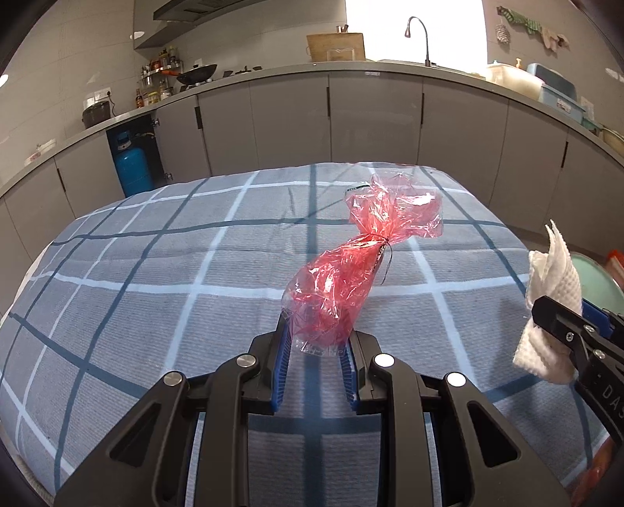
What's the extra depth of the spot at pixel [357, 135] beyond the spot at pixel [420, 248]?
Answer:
~0.81 meters
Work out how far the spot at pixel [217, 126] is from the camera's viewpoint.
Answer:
~1.22 meters
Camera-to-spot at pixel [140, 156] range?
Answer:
~1.34 meters
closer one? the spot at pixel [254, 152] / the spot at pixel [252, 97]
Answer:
the spot at pixel [252, 97]
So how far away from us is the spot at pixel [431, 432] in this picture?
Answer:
~0.08 meters
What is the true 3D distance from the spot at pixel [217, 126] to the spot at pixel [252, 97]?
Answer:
~0.30 meters
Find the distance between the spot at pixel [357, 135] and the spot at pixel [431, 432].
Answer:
~1.17 meters
